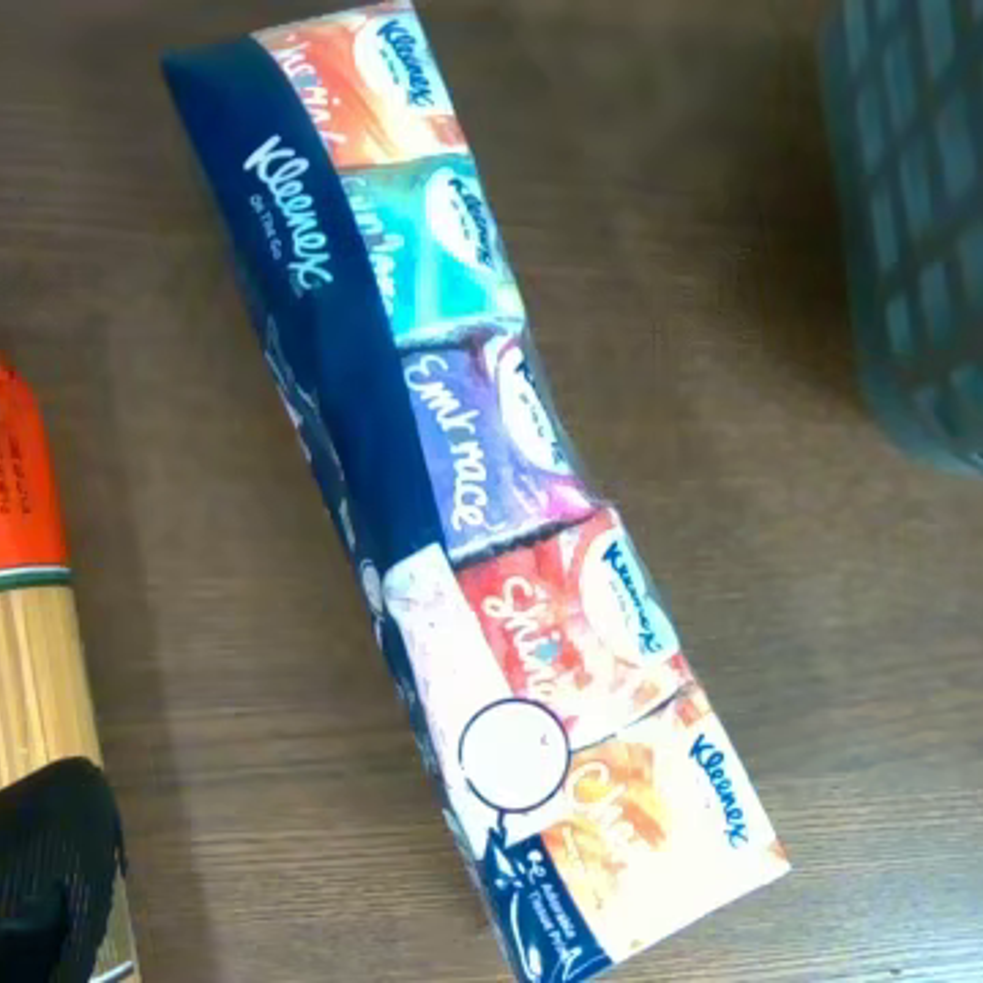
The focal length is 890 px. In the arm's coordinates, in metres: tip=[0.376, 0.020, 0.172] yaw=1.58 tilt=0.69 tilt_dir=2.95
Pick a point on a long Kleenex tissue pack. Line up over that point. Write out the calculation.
Long Kleenex tissue pack: pixel (604, 817)
Going straight down, the gripper lands at: (498, 740)
Error right in the picture: about 0.027 m
Error up in the picture: about -0.018 m
Picture right, in the arm's axes = (cos(yaw), sin(yaw)) = (cos(1.58), sin(1.58)) = (-0.009, 1.000)
Picture up, in the arm's axes = (-sin(yaw), cos(yaw)) = (-1.000, -0.009)
Move = error right * picture right + error up * picture up = 0.027 * (-0.009, 1.000) + (-0.018) * (-1.000, -0.009) = (0.018, 0.027) m
Target = tip + move = (0.376, 0.020) + (0.018, 0.027) = (0.394, 0.047) m
Length of the move = sqrt(0.018^2 + 0.027^2) = 0.032 m
Lined up already (within 0.02 m)? 0.032 >= 0.02, so no
